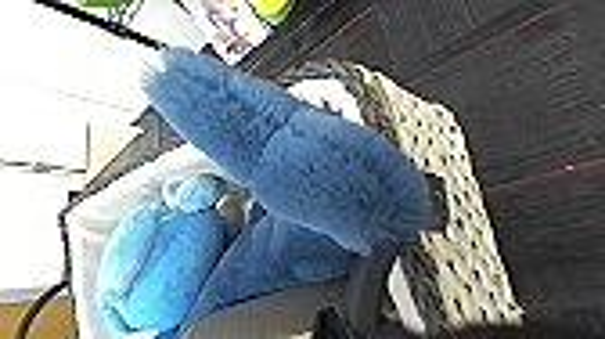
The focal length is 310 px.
Q1. depth from camera for the spot at 559,135
Use cm. Roughly is fine. Spell it out.
A1. fifty-nine centimetres

Q2. How far off is the spot at 520,268 from whoever took this picture, in cm? Roughly is fine. Spell it out.
A2. sixty centimetres

Q3. Is the spot at 588,196 farther from the camera than the spot at 491,117, or is it the other way around?
A3. the spot at 491,117

Q4. For this photo, is the spot at 523,207 or the spot at 397,19 closer to the camera?
A4. the spot at 523,207

